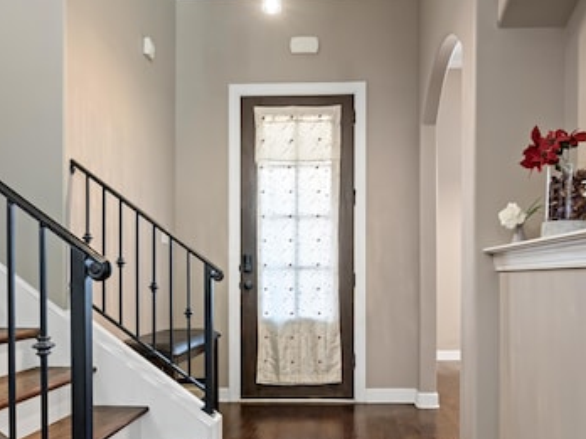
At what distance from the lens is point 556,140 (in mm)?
2138

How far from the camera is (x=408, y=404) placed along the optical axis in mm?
4158

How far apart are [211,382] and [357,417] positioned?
60.1 inches

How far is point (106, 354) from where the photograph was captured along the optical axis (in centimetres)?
262

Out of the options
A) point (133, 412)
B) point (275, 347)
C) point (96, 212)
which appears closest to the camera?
point (133, 412)

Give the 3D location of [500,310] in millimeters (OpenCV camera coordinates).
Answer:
(949, 415, 2536)

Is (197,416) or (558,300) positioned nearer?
(558,300)

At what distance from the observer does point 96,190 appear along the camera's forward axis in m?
3.05

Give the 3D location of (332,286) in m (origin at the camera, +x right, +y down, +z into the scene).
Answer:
(0.31, 0.52, 4.34)

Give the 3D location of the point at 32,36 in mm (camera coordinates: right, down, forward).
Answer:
(-1167, -817, 2717)

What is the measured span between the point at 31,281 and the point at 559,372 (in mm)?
2260

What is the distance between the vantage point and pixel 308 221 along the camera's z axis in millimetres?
4387

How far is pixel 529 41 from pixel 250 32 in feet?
8.00

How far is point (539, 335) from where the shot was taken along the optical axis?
2.08 meters

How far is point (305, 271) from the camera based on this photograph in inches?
171

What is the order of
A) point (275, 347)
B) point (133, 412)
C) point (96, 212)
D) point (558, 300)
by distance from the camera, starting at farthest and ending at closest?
point (275, 347) > point (96, 212) > point (133, 412) > point (558, 300)

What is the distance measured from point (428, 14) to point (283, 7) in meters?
1.14

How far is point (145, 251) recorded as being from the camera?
3709mm

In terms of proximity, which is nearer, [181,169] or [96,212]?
[96,212]

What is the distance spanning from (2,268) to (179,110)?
2259 mm

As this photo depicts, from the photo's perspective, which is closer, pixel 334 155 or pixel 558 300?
pixel 558 300

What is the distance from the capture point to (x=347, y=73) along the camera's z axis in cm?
443

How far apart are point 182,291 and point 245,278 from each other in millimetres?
478
